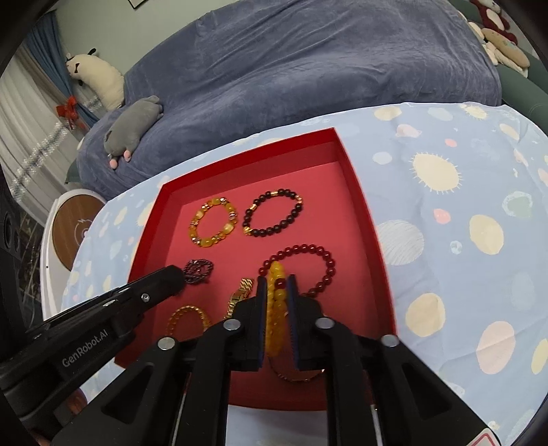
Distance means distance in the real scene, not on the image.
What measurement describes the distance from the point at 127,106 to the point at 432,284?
180.5 cm

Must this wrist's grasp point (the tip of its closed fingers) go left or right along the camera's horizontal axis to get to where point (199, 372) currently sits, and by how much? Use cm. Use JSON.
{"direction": "left", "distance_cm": 2.4}

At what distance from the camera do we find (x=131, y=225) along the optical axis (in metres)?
0.353

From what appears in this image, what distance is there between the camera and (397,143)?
0.227 meters

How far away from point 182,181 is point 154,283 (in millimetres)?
191

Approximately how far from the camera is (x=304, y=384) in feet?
0.420

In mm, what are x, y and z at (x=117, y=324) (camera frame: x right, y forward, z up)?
(-68, 66, -40)

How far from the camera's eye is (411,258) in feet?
0.499

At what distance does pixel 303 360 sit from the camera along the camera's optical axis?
63 mm

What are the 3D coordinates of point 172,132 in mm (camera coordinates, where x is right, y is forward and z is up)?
(-444, 768, 422)

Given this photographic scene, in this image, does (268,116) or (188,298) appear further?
(268,116)

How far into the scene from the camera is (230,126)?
28.05 inches

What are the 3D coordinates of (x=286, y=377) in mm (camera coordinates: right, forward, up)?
(9, 135, -112)

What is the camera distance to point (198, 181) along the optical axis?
26.7 cm

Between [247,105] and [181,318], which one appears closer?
[181,318]

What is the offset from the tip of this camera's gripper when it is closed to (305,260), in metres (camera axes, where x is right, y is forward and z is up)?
(0.026, 0.059, 0.010)

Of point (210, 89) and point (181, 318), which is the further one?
point (210, 89)

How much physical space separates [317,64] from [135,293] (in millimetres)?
896

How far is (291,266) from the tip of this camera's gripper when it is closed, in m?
0.062

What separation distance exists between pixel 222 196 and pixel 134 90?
1.520 metres

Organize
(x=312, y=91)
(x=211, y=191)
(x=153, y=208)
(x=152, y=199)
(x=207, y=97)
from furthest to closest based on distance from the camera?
(x=207, y=97) → (x=312, y=91) → (x=152, y=199) → (x=211, y=191) → (x=153, y=208)

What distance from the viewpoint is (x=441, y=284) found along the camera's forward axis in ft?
0.424

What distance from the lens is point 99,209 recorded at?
91.3 cm

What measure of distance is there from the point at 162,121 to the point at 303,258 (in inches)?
44.14

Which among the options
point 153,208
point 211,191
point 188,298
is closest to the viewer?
point 188,298

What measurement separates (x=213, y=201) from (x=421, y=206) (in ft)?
0.800

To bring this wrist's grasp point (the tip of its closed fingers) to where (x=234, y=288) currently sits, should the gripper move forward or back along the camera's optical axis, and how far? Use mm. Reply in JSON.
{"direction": "forward", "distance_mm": 68}
